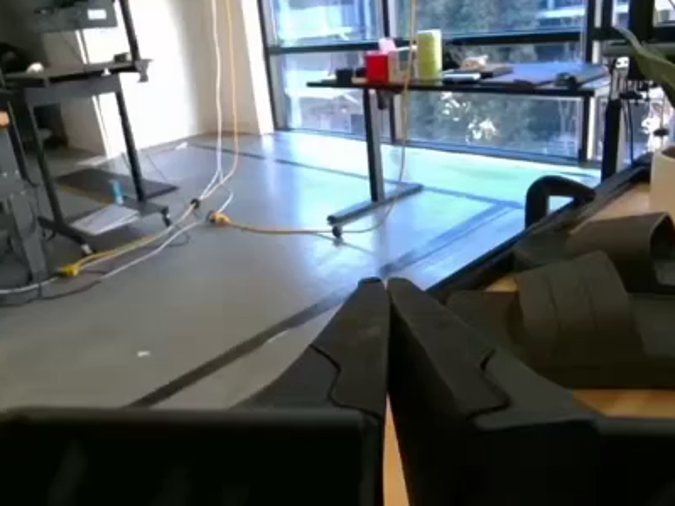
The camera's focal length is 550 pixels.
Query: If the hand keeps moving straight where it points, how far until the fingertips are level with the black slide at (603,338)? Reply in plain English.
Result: The approach depth from the fingertips to the black slide at (603,338) is about 20.5 cm.
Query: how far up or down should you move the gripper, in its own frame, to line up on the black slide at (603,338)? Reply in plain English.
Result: The TCP, moving up or down in gripper coordinates to center on the black slide at (603,338), needs to go 14.2 cm down.
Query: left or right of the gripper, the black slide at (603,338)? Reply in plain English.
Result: The black slide at (603,338) lies to the gripper's right.
